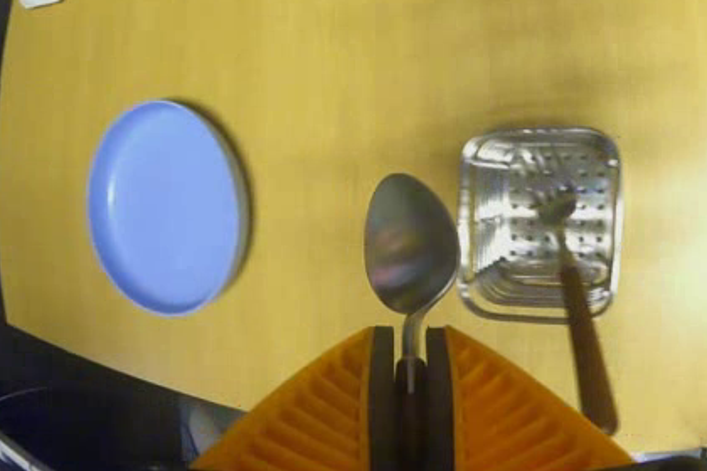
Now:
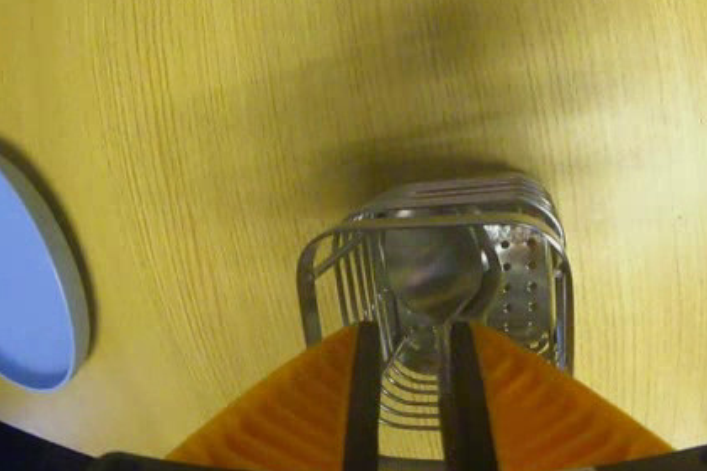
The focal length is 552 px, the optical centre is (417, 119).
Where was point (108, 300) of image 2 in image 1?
[263, 241]
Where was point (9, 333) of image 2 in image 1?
[152, 266]
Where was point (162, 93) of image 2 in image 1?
[346, 86]
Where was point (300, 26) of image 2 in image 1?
[458, 47]
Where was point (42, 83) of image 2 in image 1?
[240, 71]
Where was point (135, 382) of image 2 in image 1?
[261, 316]
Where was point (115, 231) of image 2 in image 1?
[284, 187]
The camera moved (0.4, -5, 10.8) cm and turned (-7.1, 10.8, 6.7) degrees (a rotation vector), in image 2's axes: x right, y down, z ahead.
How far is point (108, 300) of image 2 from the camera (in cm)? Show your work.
Same point in image 1: (263, 241)
Lens distortion: too large to triangulate
Depth by eye ~ 29.0 cm
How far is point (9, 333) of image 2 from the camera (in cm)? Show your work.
Same point in image 1: (152, 266)
Lens distortion: too large to triangulate
Depth by eye ~ 31.4 cm
